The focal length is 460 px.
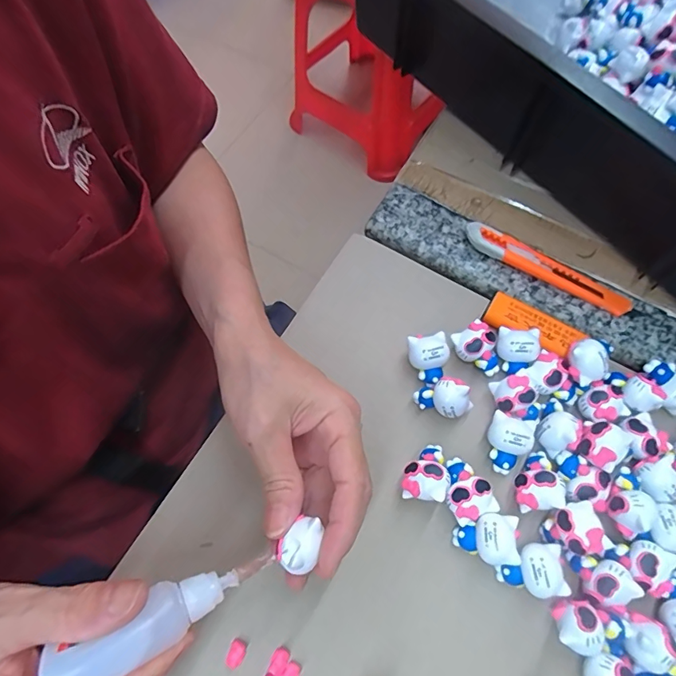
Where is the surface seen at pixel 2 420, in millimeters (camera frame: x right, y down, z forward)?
(-174, 43, 236)

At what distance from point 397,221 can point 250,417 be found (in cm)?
19.6

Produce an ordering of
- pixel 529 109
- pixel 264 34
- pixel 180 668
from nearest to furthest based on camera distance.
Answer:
pixel 180 668 < pixel 529 109 < pixel 264 34

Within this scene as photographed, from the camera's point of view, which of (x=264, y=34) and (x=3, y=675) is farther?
(x=264, y=34)

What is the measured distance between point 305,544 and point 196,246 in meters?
0.202

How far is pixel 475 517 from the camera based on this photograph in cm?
25.4

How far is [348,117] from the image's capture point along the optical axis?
3.831ft

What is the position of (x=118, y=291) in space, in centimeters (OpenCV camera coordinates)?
(-12.6, -2.7, 26.2)

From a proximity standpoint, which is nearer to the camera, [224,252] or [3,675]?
[3,675]

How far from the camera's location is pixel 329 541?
21.6 centimetres

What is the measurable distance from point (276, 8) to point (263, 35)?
0.114 meters

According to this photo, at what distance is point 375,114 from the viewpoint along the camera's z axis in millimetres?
1130

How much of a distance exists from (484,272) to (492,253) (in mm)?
15

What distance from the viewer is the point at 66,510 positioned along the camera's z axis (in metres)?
0.356

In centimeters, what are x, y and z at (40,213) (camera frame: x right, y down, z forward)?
(-13.6, -5.7, 20.8)

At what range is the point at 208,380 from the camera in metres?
0.412

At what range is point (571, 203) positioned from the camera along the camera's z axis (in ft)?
1.088

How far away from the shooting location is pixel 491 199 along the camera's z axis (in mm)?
344

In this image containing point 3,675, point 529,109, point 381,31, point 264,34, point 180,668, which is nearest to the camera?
point 3,675

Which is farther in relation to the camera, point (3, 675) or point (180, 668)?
point (180, 668)

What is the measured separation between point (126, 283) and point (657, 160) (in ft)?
0.989

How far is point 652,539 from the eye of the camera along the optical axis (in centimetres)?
24.8

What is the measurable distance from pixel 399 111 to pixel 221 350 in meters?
1.066
